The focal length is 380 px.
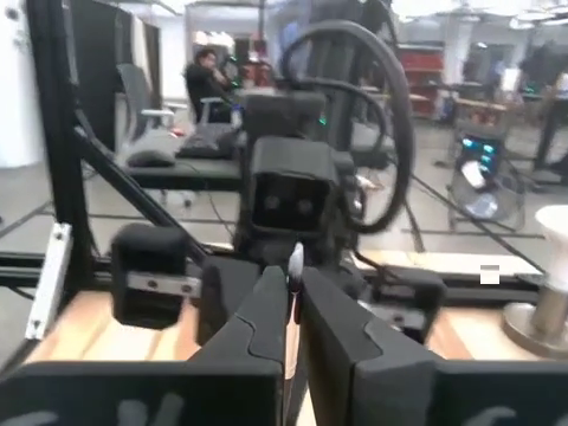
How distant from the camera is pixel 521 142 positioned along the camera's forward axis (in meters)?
4.146

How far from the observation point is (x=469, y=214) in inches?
124.71

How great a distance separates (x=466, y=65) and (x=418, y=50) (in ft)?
1.736

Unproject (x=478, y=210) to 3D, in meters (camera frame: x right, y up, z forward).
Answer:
(1.504, 0.023, 3.101)

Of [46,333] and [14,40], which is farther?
[14,40]

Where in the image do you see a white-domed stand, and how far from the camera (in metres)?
[567, 255], 0.477 metres

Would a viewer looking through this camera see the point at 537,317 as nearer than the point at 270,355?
No

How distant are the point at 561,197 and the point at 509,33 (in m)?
1.712

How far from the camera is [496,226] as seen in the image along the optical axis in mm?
3188

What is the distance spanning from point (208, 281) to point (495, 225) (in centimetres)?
347.2

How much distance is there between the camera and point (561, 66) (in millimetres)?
3943

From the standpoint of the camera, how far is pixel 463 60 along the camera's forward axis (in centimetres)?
423.6

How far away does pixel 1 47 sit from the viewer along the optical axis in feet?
10.471

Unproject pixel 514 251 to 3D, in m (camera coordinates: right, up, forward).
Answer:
(1.606, -0.270, 2.809)

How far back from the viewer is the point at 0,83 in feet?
10.679

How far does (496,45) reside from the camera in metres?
4.110

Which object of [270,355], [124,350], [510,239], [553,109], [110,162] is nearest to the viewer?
[270,355]

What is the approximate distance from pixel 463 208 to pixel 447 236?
1.192 feet
